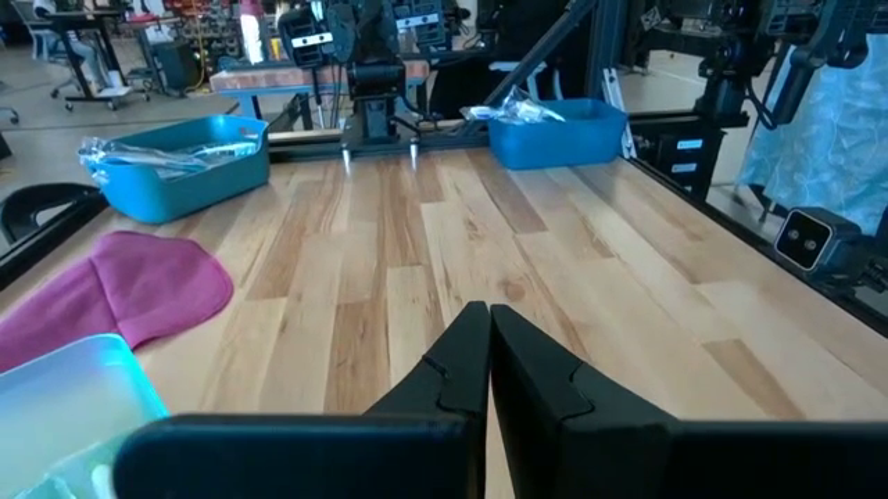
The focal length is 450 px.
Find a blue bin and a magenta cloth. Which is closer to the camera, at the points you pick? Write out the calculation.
Blue bin: at (580, 140), depth ~ 63.7 cm
Magenta cloth: at (149, 286), depth ~ 40.8 cm
Compare the depths: 40.8 < 63.7
Closer to the camera: magenta cloth
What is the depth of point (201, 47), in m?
4.88
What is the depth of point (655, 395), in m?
0.29
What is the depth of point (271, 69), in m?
1.68
